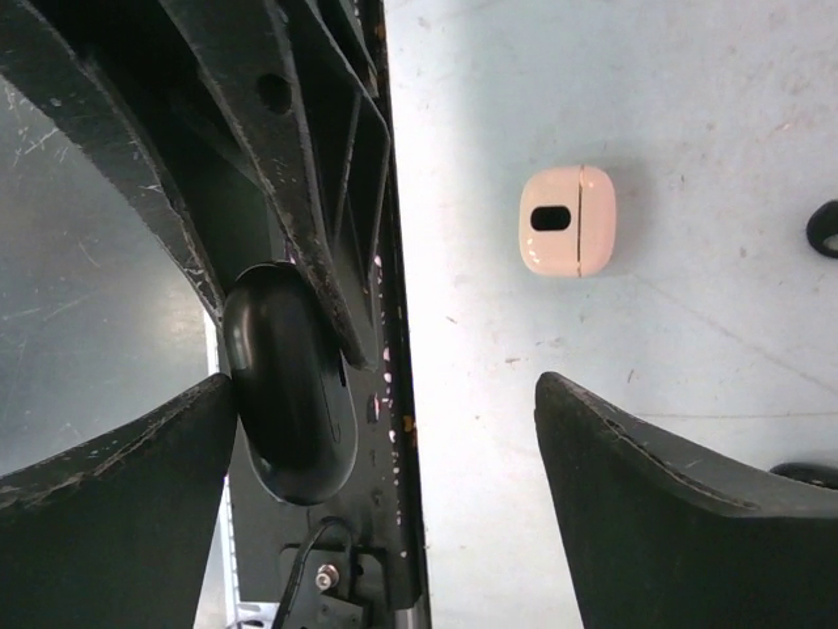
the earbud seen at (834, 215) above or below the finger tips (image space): above
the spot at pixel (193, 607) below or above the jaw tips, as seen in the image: below
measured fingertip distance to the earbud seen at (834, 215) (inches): 8.6
